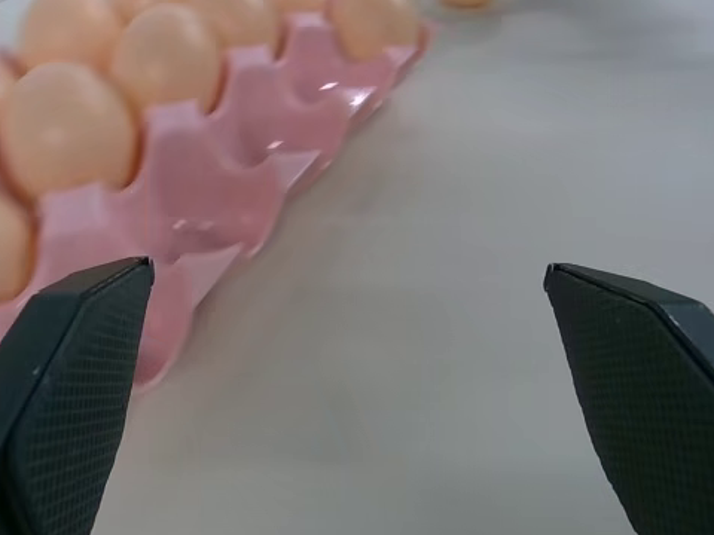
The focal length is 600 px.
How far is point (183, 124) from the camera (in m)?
0.175
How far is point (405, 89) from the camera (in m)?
0.268
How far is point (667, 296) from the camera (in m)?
0.078
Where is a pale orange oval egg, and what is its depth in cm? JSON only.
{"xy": [67, 133], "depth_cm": 15.6}
